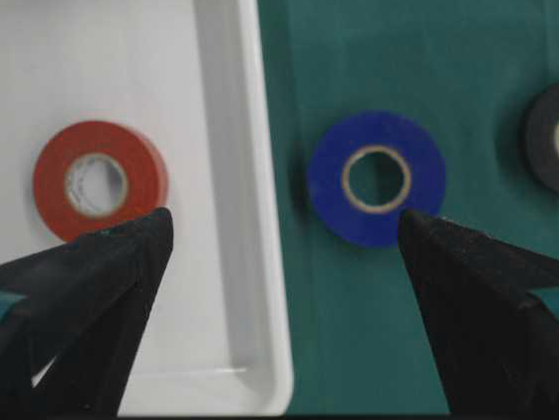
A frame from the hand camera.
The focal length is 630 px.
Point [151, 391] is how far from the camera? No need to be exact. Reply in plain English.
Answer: I'd estimate 38cm.
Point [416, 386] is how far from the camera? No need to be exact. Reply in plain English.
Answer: I'd estimate 37cm.
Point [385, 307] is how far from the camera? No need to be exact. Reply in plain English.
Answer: I'd estimate 37cm.
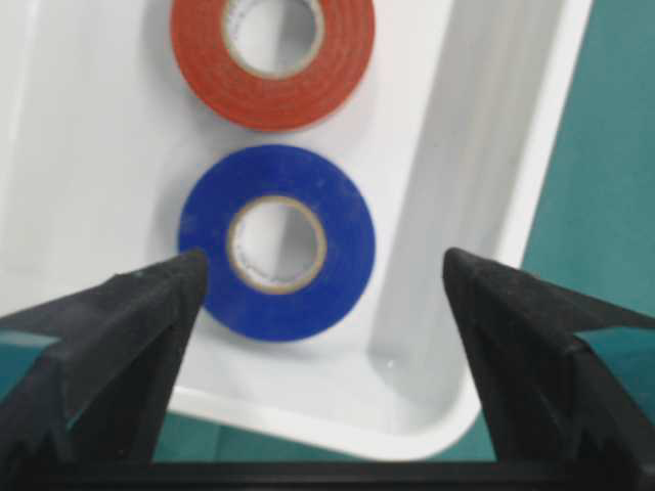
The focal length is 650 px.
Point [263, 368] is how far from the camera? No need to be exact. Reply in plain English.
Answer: I'd estimate 26cm.
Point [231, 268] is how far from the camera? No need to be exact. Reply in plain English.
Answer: I'd estimate 24cm.
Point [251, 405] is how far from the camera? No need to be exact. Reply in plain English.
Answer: I'd estimate 23cm.
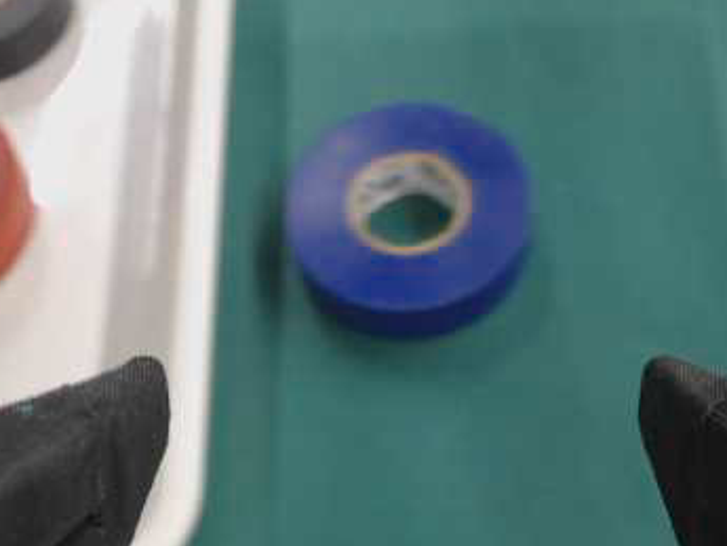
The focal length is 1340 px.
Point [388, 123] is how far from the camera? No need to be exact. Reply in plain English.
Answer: I'd estimate 43cm.
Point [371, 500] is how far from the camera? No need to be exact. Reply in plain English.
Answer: I'd estimate 38cm.
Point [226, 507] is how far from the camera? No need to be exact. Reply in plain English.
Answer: I'd estimate 38cm.
